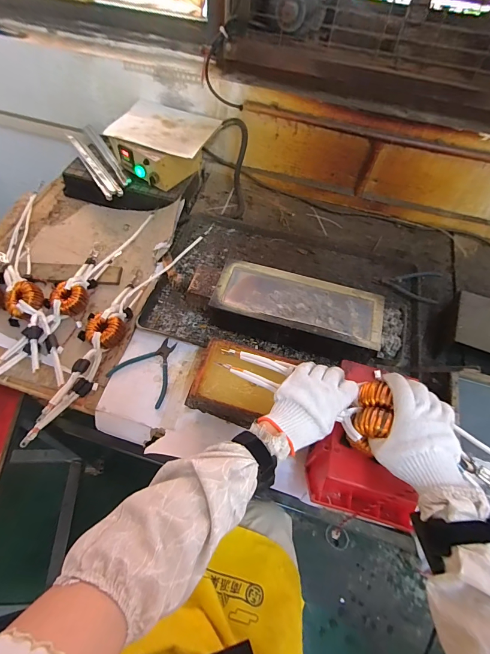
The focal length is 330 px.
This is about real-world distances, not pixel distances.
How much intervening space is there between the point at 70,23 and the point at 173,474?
1283mm

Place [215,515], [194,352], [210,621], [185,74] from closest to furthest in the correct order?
[215,515] < [210,621] < [194,352] < [185,74]

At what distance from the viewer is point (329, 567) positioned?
46.64 inches

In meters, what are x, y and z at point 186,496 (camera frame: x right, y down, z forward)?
(-0.061, 0.174, 0.325)

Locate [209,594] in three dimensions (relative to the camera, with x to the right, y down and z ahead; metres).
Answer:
(-0.055, 0.412, 0.476)

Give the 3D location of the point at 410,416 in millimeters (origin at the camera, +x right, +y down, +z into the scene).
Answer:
(201, 113, 408)

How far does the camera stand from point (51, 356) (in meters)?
0.71

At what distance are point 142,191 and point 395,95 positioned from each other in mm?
673

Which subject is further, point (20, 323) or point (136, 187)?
point (136, 187)

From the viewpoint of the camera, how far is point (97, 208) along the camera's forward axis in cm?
98.4

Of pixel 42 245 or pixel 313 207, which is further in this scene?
pixel 313 207

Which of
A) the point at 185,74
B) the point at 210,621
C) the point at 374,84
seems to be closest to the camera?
the point at 210,621

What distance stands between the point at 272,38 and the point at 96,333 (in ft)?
2.57

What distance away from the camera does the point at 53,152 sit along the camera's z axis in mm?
1452

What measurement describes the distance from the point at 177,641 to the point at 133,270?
2.434 feet

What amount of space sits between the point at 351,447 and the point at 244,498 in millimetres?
205

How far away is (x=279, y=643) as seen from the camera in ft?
1.48

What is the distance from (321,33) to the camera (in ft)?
3.08

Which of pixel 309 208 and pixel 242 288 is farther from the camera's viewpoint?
pixel 309 208

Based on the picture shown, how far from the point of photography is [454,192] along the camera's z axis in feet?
3.18

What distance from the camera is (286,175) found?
3.538 feet

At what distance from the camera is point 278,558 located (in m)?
0.54

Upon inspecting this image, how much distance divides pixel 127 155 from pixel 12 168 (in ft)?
2.54
